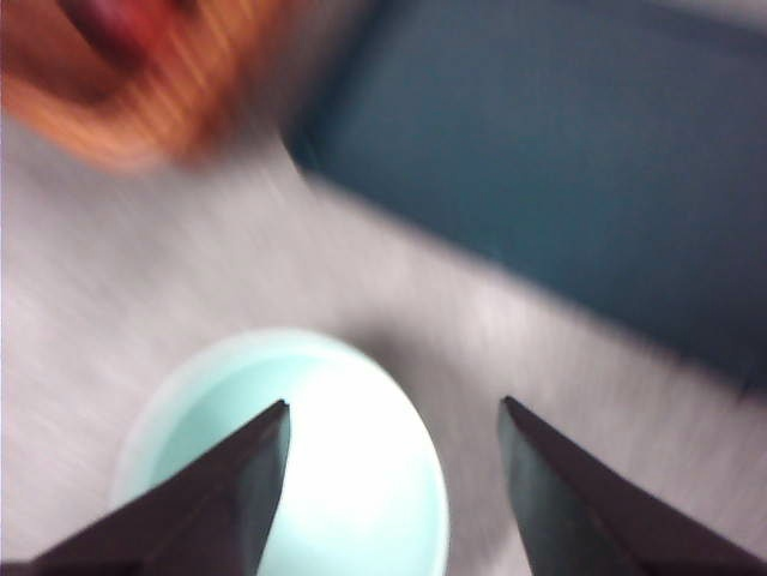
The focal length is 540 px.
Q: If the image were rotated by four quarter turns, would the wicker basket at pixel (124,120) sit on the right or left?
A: Left
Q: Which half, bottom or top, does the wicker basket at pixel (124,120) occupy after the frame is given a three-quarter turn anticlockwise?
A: Top
